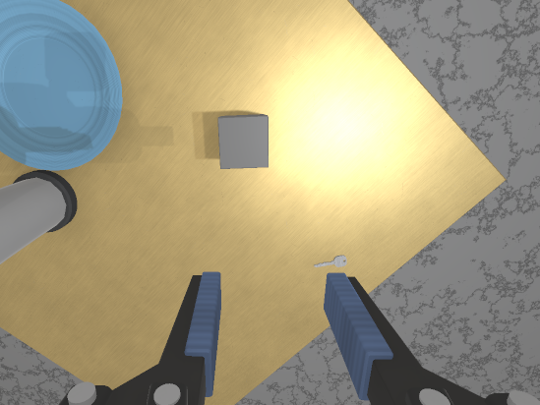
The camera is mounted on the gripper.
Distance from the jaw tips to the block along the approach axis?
Around 29.8 cm forward.

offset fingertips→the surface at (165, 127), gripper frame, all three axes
That's 11.4 cm left, 2.2 cm up and 37.6 cm forward.

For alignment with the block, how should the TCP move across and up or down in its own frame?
Shift 0.8 cm left and 1.3 cm up.

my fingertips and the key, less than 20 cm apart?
no

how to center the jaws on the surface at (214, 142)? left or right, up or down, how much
Adjust 4.7 cm left and 0.2 cm up.

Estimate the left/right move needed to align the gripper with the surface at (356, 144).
I'd say 14.8 cm right.

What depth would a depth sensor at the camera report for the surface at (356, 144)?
The surface at (356, 144) sits about 45.5 cm away.

